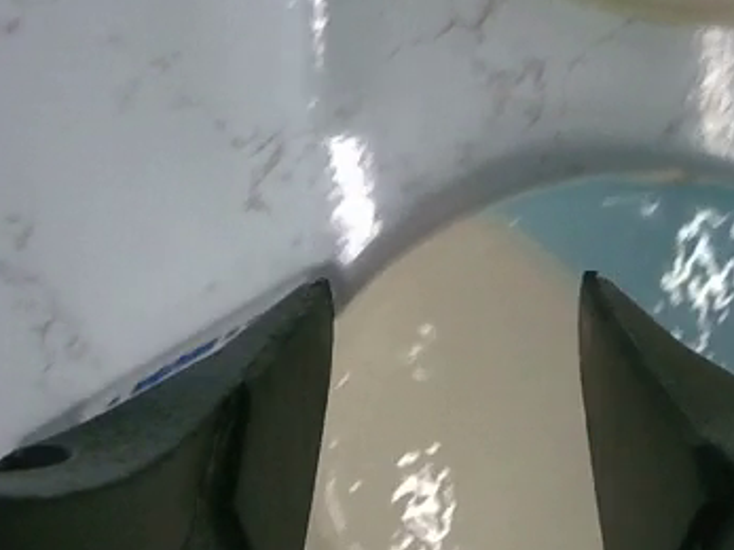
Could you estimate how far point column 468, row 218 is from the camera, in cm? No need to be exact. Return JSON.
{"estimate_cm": 24}
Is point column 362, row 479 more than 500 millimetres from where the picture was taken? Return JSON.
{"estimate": false}
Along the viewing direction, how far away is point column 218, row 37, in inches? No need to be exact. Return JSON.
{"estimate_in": 9}
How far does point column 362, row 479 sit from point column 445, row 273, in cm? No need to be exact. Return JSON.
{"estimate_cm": 8}
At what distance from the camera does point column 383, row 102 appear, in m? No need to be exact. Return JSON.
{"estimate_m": 0.23}
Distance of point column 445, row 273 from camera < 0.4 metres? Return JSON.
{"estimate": true}
